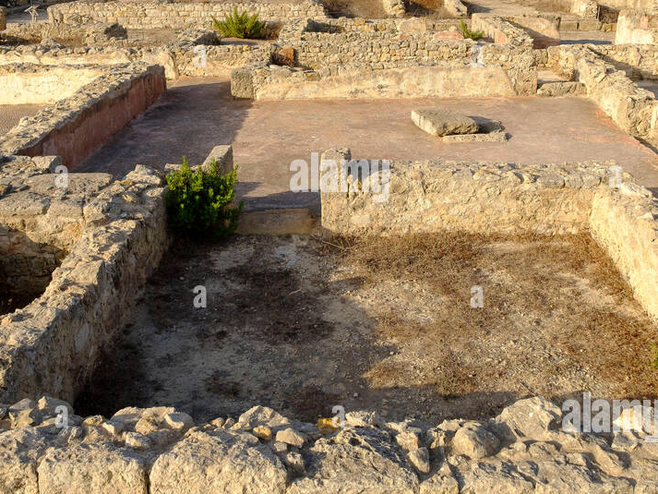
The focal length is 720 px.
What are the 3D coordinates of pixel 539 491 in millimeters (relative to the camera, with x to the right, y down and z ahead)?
(877, 1016, 3038)

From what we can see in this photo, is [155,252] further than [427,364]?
Yes

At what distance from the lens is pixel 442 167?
289 inches

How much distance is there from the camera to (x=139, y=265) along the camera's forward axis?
6317 mm

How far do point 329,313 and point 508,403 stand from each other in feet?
5.66

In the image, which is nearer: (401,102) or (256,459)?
(256,459)

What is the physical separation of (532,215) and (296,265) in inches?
96.9

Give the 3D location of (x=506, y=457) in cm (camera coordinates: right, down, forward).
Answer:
(80, 95, 329)

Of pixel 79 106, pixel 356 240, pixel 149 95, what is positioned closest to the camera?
pixel 356 240

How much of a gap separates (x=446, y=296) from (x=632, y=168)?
15.6 feet

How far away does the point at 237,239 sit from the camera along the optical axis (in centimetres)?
751

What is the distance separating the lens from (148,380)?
515cm

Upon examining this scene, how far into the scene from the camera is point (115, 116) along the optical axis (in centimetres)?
1127

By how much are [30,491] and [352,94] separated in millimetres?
10735

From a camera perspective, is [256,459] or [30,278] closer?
[256,459]

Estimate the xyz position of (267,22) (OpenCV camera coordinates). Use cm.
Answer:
(-161, -586, 1873)

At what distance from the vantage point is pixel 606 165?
780 cm

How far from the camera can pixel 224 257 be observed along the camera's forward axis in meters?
7.12

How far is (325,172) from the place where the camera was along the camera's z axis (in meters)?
7.35

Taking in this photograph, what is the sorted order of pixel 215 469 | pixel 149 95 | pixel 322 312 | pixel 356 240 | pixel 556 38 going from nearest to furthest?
pixel 215 469 → pixel 322 312 → pixel 356 240 → pixel 149 95 → pixel 556 38

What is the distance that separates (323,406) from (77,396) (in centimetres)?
166

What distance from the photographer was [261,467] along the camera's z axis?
10.2 ft

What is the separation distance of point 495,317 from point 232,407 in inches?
89.5
